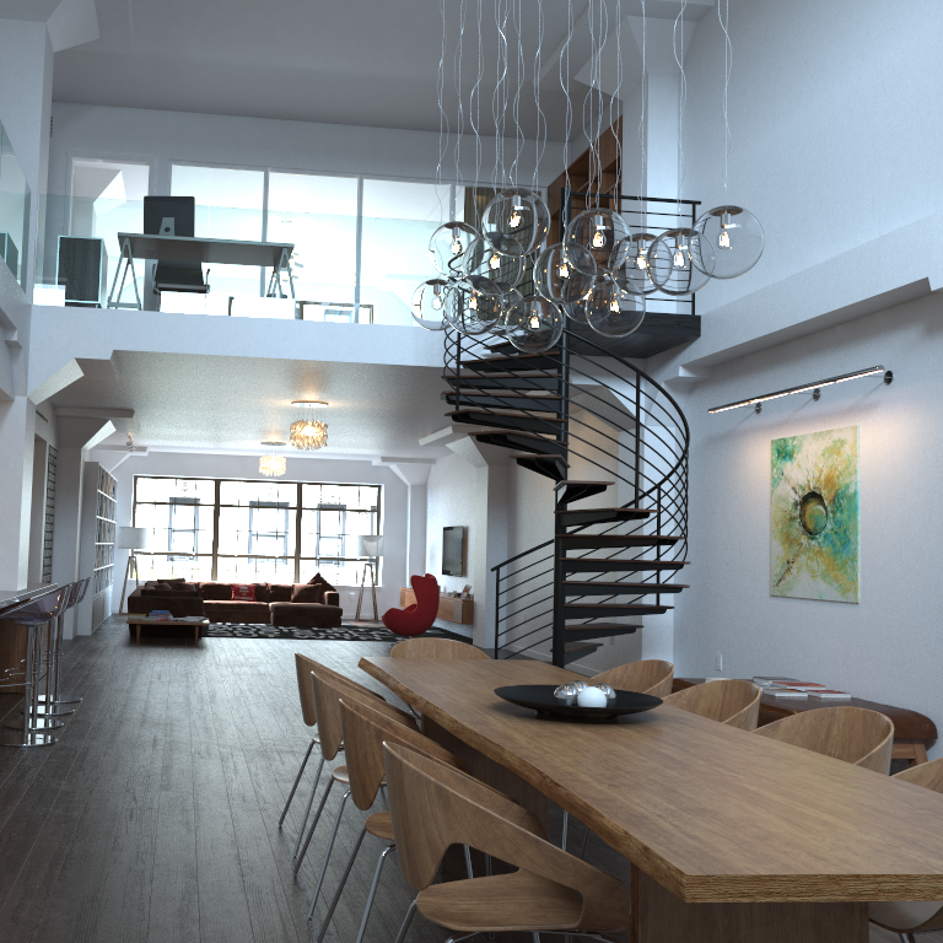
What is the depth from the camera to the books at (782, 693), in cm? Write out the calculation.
Edges: (763, 691), (807, 695)
Physical size parallel to the image plane ≈ 29.1 cm
Size in the image = √((807 − 763)² + (695 − 691)²) = 44 px
Focal length ≈ 1090 px
Depth = focal length × physical size / size in the image = 1090 × 29.1 / 44 = 720.9 cm
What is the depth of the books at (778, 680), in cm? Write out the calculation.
Edges: (751, 679), (799, 679)
Physical size parallel to the image plane ≈ 34.4 cm
Size in the image = 799 − 751 = 48 px
Depth = focal length × physical size / size in the image = 1090 × 34.4 / 48 = 781.2 cm
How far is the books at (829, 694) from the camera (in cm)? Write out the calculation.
Edges: (807, 694), (850, 694)
Physical size parallel to the image plane ≈ 28.1 cm
Size in the image = 850 − 807 = 43 px
Depth = focal length × physical size / size in the image = 1090 × 28.1 / 43 = 712.3 cm
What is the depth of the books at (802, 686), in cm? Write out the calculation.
Edges: (772, 684), (825, 687)
Physical size parallel to the image plane ≈ 36.7 cm
Size in the image = √((825 − 772)² + (687 − 684)²) = 53 px
Depth = focal length × physical size / size in the image = 1090 × 36.7 / 53 = 754.8 cm
